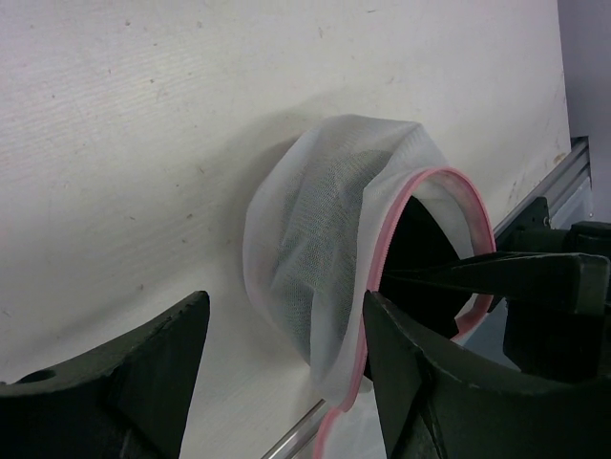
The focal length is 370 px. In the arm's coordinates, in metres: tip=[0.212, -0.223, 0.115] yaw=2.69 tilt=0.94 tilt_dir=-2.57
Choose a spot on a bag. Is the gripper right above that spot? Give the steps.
Bag: pixel (323, 215)
Going straight down, the gripper lands at: (195, 259)
Offset right in the picture ≈ 0.043 m
Offset up in the picture ≈ 0.029 m
Picture right, in the arm's axes = (cos(yaw), sin(yaw)) = (cos(2.69), sin(2.69)) = (-0.900, 0.436)
Picture up, in the arm's axes = (-sin(yaw), cos(yaw)) = (-0.436, -0.900)
Move = offset right × picture right + offset up × picture up = 0.043 × (-0.900, 0.436) + 0.029 × (-0.436, -0.900) = (-0.051, -0.007) m
Goal = tip + move = (0.212, -0.223) + (-0.051, -0.007) = (0.161, -0.230) m
Length of the move = √((-0.051)² + (-0.007)²) = 0.051 m
Lined up (within 0.02 m)? 0.051 ≥ 0.02, so no
